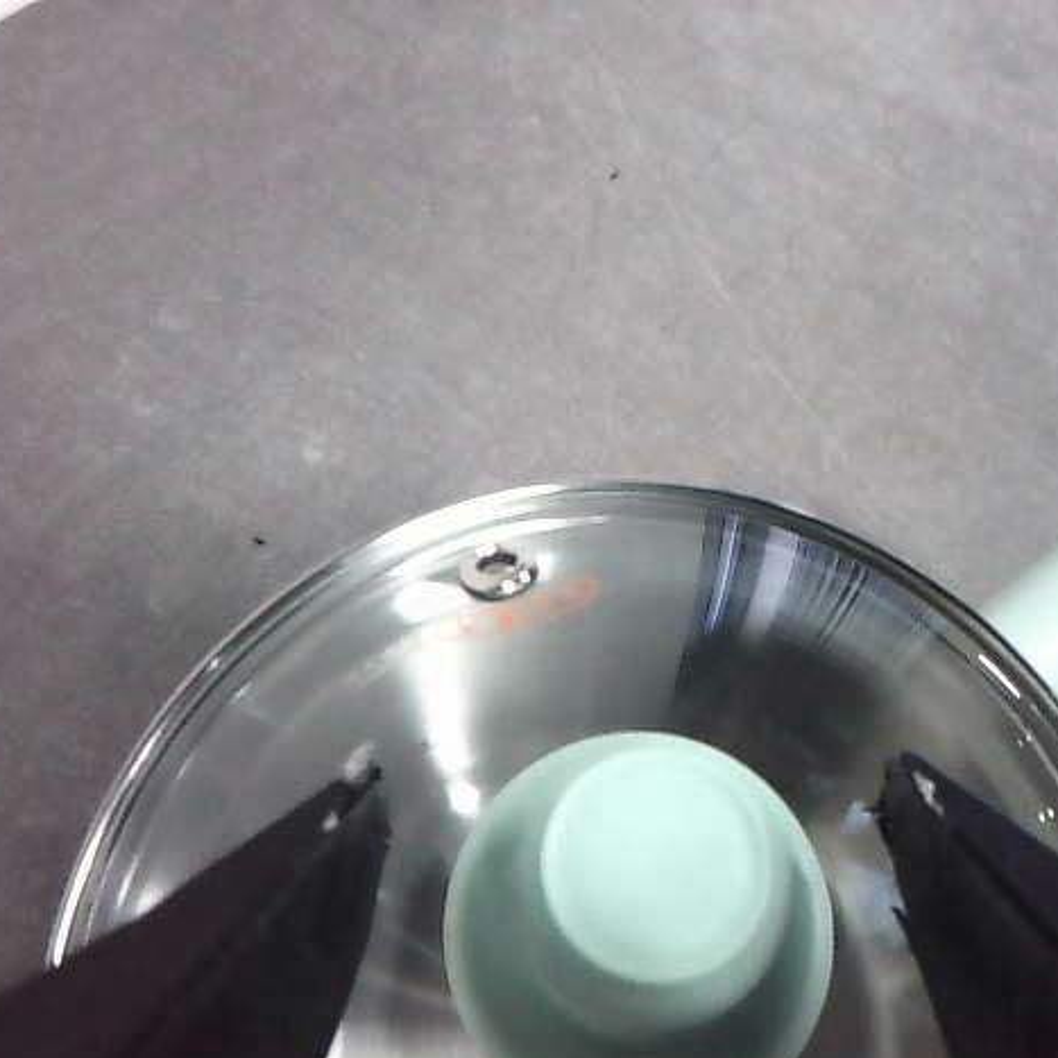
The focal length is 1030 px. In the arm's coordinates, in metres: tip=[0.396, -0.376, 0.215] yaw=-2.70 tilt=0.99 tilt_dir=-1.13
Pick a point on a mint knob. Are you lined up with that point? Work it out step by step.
Mint knob: pixel (640, 911)
Spot straight below the gripper: (646, 791)
Offset right in the picture ≈ -0.001 m
Offset up in the picture ≈ -0.015 m
Picture right, in the arm's axes = (cos(yaw), sin(yaw)) = (cos(-2.70), sin(-2.70)) = (-0.904, -0.427)
Picture up, in the arm's axes = (-sin(yaw), cos(yaw)) = (0.427, -0.904)
Move = offset right * picture right + offset up * picture up = -0.001 * (-0.904, -0.427) + (-0.015) * (0.427, -0.904) = (-0.006, 0.014) m
Target = tip + move = (0.396, -0.376) + (-0.006, 0.014) = (0.390, -0.362) m
Length of the move = sqrt((-0.006)^2 + 0.014^2) = 0.015 m
Lined up (within 0.02 m)? 0.015 < 0.02, so yes
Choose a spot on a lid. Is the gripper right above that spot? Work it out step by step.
Lid: pixel (576, 680)
Spot straight below the gripper: (646, 791)
Offset right in the picture ≈ -0.013 m
Offset up in the picture ≈ 0.041 m
Picture right, in the arm's axes = (cos(yaw), sin(yaw)) = (cos(-2.70), sin(-2.70)) = (-0.904, -0.427)
Picture up, in the arm's axes = (-sin(yaw), cos(yaw)) = (0.427, -0.904)
Move = offset right * picture right + offset up * picture up = -0.013 * (-0.904, -0.427) + 0.041 * (0.427, -0.904) = (0.029, -0.032) m
Target = tip + move = (0.396, -0.376) + (0.029, -0.032) = (0.425, -0.408) m
Length of the move = sqrt(0.029^2 + (-0.032)^2) = 0.043 m
Lined up (within 0.02 m)? 0.043 >= 0.02, so no
